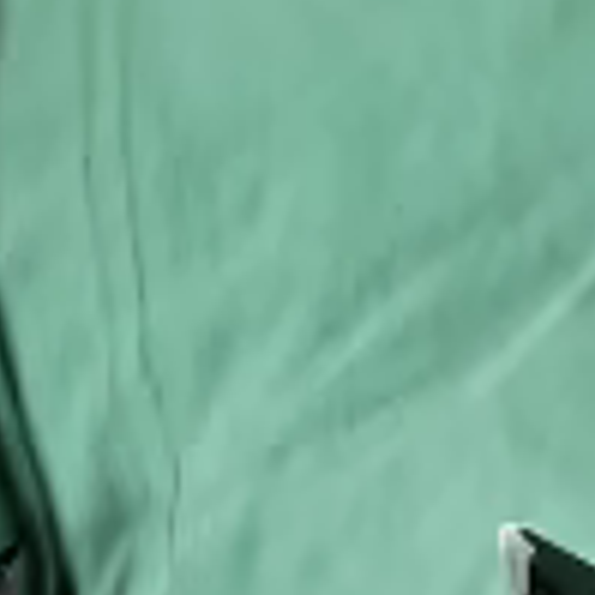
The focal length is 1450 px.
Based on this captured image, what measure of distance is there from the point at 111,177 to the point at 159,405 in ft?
0.120

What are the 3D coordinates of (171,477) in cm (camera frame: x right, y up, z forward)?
(-1.8, -2.6, 20.6)

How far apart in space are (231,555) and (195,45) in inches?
3.29

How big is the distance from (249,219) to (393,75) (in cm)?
3.1

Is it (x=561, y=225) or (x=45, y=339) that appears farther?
(x=561, y=225)

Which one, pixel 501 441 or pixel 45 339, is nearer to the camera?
pixel 45 339

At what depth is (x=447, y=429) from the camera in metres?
0.255

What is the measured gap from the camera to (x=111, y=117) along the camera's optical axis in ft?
0.573

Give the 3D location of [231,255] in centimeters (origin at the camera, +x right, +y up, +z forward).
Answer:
(-0.9, 0.6, 19.8)

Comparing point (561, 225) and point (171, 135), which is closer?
point (171, 135)

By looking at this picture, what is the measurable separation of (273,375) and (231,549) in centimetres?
3.0

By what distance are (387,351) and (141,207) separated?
0.064m

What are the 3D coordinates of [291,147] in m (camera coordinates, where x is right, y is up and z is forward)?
(-0.001, 0.021, 0.199)

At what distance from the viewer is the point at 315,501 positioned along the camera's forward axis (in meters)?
0.234

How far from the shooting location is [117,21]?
0.170m

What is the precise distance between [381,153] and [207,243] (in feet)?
0.113

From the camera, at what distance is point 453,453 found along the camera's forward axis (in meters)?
0.260

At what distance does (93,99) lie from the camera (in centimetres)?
17.2

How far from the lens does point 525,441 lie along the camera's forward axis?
0.278 m

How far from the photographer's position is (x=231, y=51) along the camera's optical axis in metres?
0.185

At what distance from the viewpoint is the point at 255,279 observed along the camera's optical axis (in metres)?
0.204
